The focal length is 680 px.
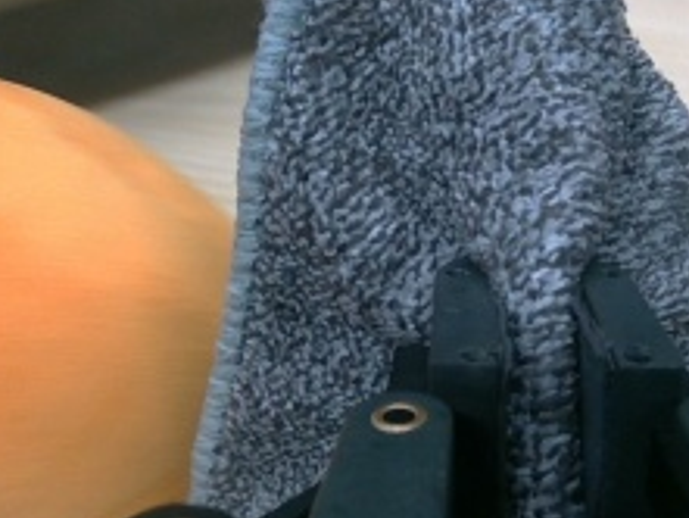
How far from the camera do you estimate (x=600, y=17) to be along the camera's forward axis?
101mm

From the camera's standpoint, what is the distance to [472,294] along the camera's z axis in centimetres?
9.2

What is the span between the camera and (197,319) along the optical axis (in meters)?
0.139

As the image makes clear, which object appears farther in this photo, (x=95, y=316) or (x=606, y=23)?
(x=95, y=316)

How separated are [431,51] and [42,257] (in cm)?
8.3

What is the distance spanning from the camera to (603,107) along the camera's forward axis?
10.1 centimetres

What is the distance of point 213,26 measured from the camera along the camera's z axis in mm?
364

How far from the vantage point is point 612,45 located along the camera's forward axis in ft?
0.335

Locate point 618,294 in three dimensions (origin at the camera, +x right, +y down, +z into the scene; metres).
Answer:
(0.037, 0.005, 0.087)

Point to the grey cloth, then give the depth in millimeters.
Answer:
(494, 157), 102 millimeters

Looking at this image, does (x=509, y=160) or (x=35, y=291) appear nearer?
(x=509, y=160)

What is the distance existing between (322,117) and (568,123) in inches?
1.45

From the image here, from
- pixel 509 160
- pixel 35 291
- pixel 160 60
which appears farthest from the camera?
pixel 160 60

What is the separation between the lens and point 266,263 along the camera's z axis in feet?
0.350

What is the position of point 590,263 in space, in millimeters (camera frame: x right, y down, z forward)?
(38, 1, 99)

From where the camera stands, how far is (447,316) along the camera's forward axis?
0.086 metres

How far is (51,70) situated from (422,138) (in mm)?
304

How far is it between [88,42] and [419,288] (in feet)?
1.049
